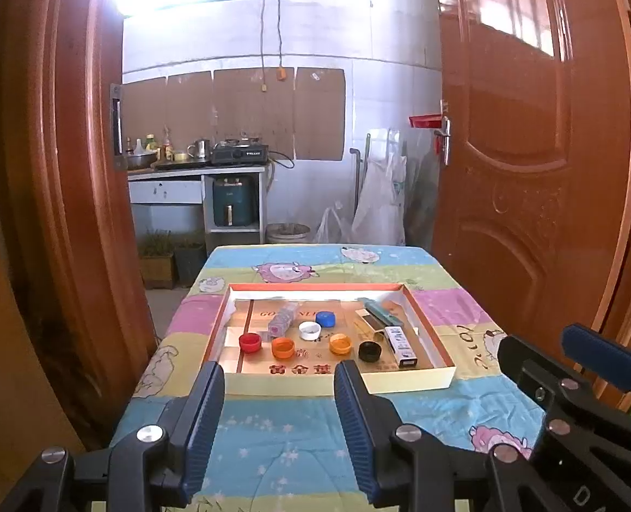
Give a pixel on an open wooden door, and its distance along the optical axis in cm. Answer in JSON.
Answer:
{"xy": [530, 147], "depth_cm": 69.3}

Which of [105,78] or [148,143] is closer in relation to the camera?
[105,78]

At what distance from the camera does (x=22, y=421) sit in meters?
0.153

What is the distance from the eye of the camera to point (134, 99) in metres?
1.972

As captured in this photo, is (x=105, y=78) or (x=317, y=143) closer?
(x=105, y=78)

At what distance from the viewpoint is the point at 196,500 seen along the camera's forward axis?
21.3 cm

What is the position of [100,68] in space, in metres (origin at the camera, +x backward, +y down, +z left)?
(-0.246, -0.197, 0.208)

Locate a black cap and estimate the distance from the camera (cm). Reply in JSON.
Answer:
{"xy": [370, 350], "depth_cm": 41.9}

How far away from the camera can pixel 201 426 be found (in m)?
0.079

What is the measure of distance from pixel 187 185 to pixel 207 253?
43.5 cm

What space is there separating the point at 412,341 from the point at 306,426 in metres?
0.211

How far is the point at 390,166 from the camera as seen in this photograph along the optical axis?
1.550 m

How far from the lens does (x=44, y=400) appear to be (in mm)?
188

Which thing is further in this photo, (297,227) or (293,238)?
(297,227)

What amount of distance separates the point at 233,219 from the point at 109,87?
1.674 m

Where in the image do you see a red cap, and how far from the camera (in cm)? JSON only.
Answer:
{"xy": [250, 341], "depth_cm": 42.9}

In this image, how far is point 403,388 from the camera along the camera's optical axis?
36.0 centimetres

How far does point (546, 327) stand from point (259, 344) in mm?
672

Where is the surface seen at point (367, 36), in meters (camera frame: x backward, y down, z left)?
(-1.981, -1.553, -0.405)

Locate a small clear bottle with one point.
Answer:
(285,319)

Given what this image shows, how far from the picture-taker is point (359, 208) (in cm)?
186.0

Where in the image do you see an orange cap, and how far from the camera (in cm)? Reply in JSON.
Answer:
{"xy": [283, 347], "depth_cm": 42.7}

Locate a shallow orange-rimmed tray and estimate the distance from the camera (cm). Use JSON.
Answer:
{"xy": [439, 343], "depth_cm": 40.9}
